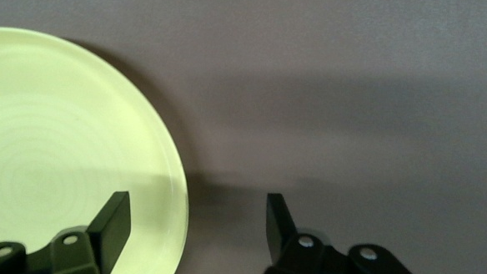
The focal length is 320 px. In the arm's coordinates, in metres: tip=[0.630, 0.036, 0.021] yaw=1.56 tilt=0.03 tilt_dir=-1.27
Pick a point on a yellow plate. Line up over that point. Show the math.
Yellow plate: pixel (56, 133)
Going straight down, the gripper lands at: (204, 189)
Gap right in the picture: about -0.081 m
Gap up in the picture: about 0.035 m
Picture right, in the arm's axes = (cos(yaw), sin(yaw)) = (cos(1.56), sin(1.56)) = (0.011, 1.000)
Picture up, in the arm's axes = (-sin(yaw), cos(yaw)) = (-1.000, 0.011)
Move = gap right * picture right + gap up * picture up = -0.081 * (0.011, 1.000) + 0.035 * (-1.000, 0.011) = (-0.036, -0.081) m
Goal = tip + move = (0.630, 0.036) + (-0.036, -0.081) = (0.594, -0.045) m
Length of the move = sqrt((-0.036)^2 + (-0.081)^2) = 0.089 m
Lined up before the move (within 0.02 m)? 0.089 >= 0.02, so no
